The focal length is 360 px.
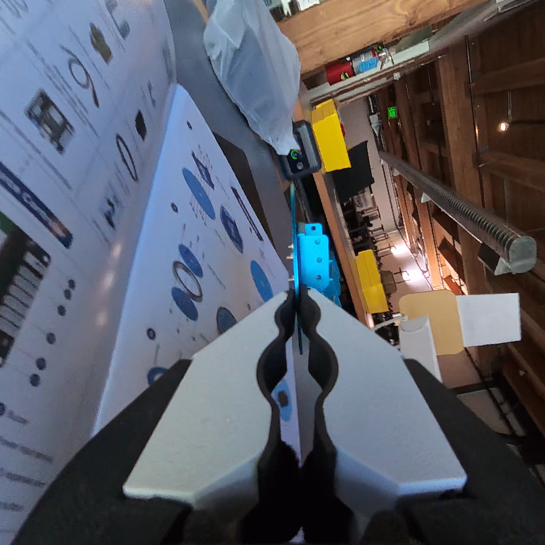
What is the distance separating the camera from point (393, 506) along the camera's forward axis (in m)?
0.056

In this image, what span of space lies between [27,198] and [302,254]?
0.288ft

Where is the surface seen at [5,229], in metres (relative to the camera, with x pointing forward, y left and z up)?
(0.095, 0.063, 0.008)

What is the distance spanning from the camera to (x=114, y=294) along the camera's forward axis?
137 mm

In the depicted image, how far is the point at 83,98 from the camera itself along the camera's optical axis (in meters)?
0.141

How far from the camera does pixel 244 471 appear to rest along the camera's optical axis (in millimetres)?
63

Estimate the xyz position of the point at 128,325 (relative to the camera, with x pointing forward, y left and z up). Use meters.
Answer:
(0.142, 0.054, -0.023)

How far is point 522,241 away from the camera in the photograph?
4.177 metres

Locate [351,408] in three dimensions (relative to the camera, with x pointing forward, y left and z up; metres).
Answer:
(0.076, -0.018, -0.032)

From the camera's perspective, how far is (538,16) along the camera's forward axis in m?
4.551

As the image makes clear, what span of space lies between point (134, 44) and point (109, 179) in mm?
85

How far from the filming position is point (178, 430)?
0.073 meters

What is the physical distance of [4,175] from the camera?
10.0cm

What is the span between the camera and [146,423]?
0.075m
